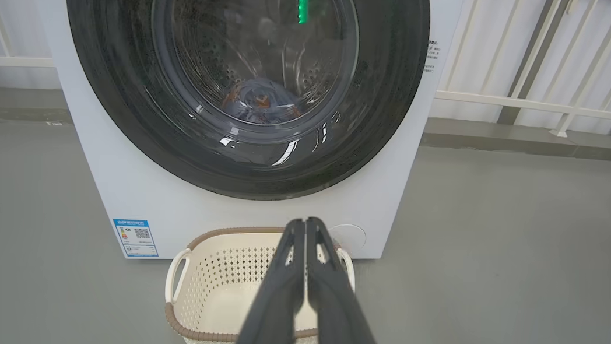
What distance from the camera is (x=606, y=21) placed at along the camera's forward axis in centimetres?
124.8

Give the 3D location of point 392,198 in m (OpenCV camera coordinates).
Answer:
(0.177, 0.055, 0.576)

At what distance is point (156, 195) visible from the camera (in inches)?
20.99

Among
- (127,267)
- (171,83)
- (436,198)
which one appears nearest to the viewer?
(171,83)

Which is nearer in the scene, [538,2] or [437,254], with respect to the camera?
[437,254]

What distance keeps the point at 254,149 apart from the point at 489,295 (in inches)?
23.91

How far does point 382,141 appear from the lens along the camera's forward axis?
0.47m

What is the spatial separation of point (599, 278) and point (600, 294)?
0.06 m

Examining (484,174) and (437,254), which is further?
(484,174)

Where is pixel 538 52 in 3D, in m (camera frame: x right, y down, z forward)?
(1.126, -0.577, 1.320)

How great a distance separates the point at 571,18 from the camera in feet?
4.08

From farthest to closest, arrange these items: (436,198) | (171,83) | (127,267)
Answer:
1. (436,198)
2. (127,267)
3. (171,83)

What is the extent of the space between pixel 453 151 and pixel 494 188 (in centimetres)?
33.6

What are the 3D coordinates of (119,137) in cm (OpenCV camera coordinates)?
(-30.3, -5.5, 46.9)

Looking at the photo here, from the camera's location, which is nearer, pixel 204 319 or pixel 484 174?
pixel 204 319

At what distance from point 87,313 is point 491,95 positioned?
67.16 inches

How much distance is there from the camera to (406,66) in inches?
16.04

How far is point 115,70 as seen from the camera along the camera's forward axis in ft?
1.29

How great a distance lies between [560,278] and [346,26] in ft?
2.62

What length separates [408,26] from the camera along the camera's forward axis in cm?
38.0

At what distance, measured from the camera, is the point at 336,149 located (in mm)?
475

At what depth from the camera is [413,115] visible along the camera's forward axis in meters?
0.48

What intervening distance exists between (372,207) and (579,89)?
5.218 feet
